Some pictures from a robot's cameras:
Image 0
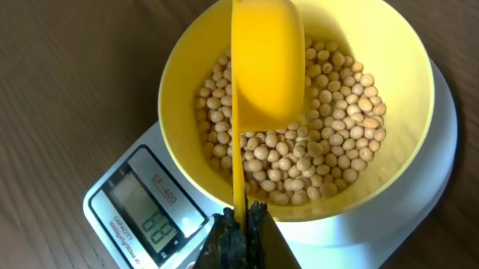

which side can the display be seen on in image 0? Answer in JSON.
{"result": "left"}
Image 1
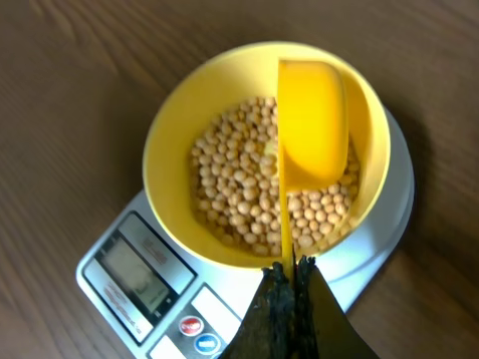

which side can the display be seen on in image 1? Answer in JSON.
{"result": "left"}
